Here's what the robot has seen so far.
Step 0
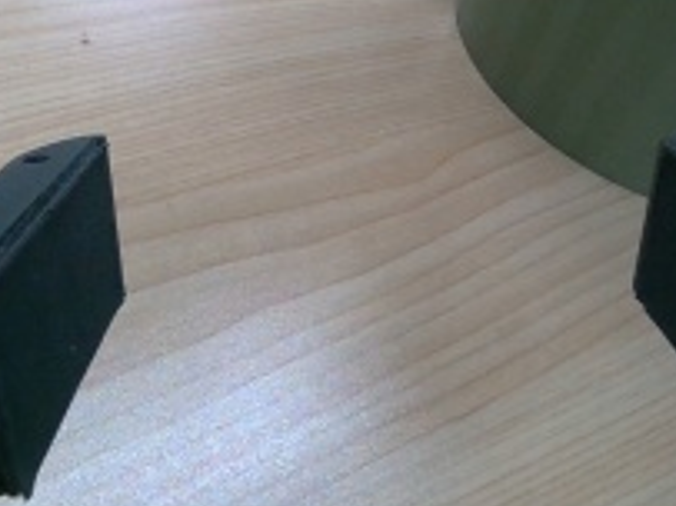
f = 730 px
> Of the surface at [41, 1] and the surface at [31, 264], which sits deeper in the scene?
surface at [41, 1]
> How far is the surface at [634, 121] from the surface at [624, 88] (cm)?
1.1
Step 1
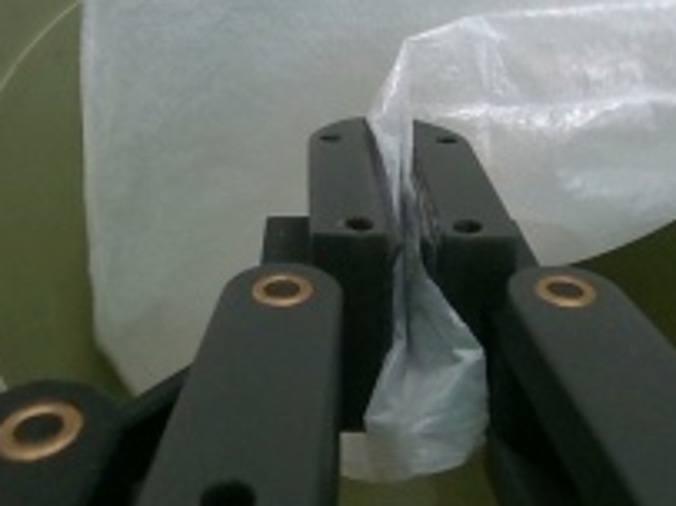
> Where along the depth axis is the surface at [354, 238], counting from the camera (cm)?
8.3
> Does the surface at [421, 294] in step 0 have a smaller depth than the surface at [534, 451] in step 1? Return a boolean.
False
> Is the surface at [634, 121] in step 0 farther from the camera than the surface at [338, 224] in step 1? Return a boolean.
True
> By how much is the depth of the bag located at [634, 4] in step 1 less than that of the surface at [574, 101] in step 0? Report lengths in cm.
9.5
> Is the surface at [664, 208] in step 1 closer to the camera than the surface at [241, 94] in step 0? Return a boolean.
True
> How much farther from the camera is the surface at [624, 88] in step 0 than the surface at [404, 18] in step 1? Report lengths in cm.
6.9
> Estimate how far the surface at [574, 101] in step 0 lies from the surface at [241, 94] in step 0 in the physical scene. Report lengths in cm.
10.3
